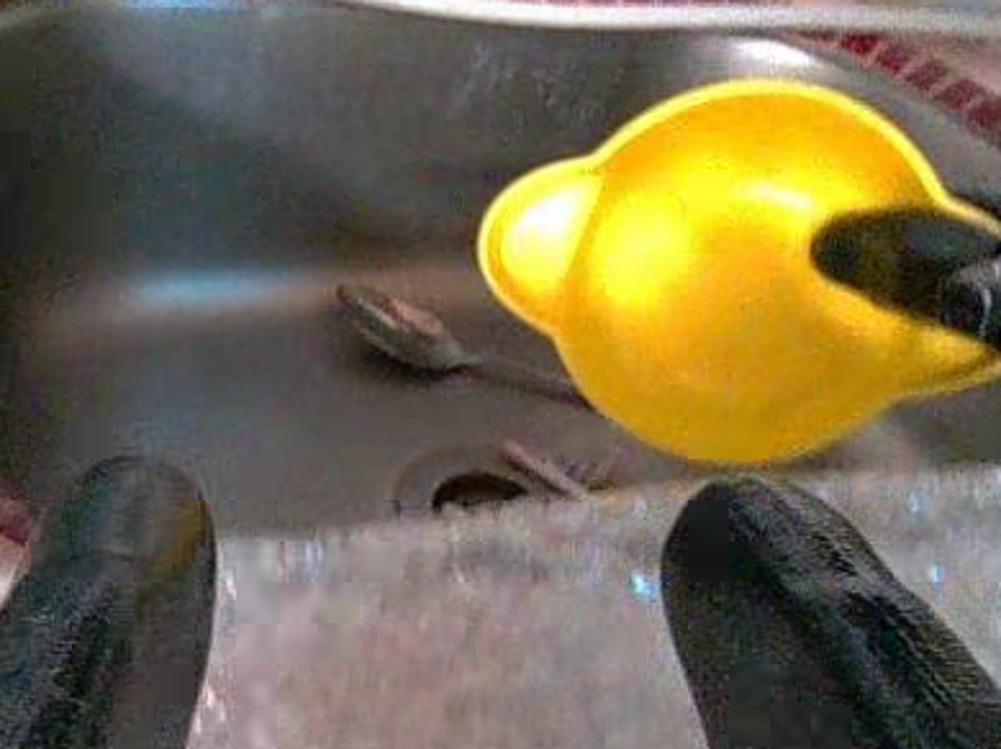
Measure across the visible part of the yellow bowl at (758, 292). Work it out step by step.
Actual size ~ 10.7 cm
Endpoints: (679, 95), (820, 445)
Size in pixels = sqrt((820 - 679)**2 + (445 - 95)**2) = 377 px
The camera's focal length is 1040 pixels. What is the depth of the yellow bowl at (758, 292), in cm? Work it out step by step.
Distance from the camera = focal length * actual size / size in pixels = 1040 * 10.7 / 377 = 29.5 cm
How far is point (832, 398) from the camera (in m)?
0.290
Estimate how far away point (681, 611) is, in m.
0.106
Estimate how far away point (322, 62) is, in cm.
43.3
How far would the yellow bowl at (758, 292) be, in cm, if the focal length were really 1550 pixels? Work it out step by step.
Distance from the camera = focal length * actual size / size in pixels = 1550 * 10.7 / 377 = 44.0 cm
